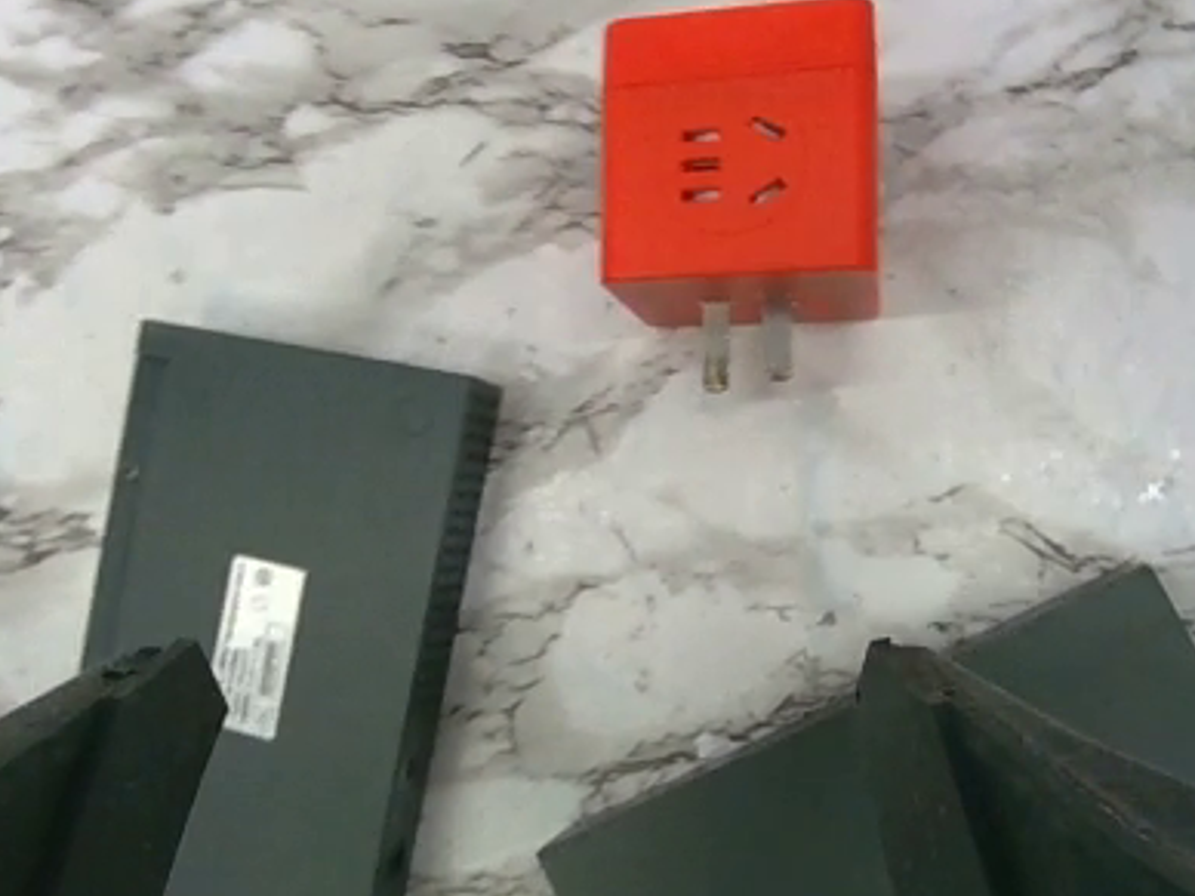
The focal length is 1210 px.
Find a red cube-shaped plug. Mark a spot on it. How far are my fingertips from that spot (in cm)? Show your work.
Where the fingertips would meet: at (519, 678), depth ~ 14.9 cm
Red cube-shaped plug: at (737, 109), depth ~ 25.6 cm
Ahead = object depth - fingertip depth = 25.6 - 14.9 = 10.7 cm
Right of the fingertips ~ 4.2 cm
Down from the fingertips ~ -10.7 cm
Straight-line distance = sqrt(ahead**2 + right**2 + down**2) = sqrt(10.7**2 + 4.2**2 + (-10.7)**2) = 15.7 cm
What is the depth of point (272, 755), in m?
0.317
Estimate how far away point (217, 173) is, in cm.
35.5
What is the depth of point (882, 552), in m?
0.303
